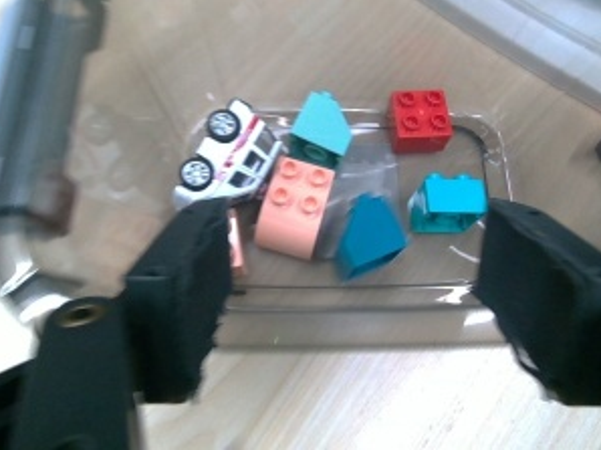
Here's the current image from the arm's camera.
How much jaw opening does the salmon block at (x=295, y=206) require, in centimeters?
3.2 centimeters
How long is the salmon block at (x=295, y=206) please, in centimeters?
5.1 centimeters
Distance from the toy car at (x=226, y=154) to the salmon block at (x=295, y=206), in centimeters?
4.4 centimeters
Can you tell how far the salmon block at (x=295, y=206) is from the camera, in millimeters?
229 millimeters
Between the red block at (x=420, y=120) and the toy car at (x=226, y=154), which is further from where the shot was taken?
the red block
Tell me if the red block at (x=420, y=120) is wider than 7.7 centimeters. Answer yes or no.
no
